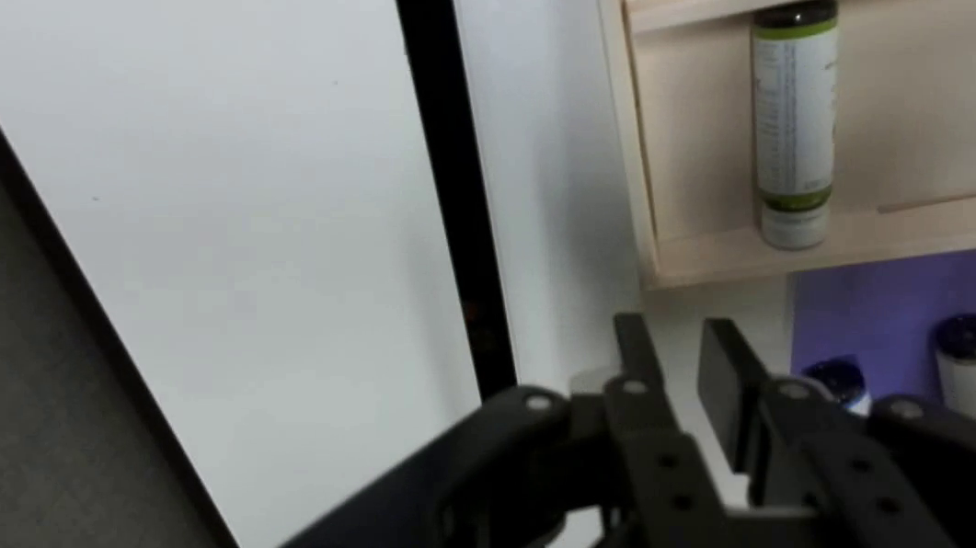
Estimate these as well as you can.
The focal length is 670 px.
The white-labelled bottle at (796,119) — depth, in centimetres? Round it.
Somewhere near 22 centimetres.
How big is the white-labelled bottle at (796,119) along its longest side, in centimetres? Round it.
Maybe 8 centimetres.
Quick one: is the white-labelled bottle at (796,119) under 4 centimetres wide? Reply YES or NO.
YES
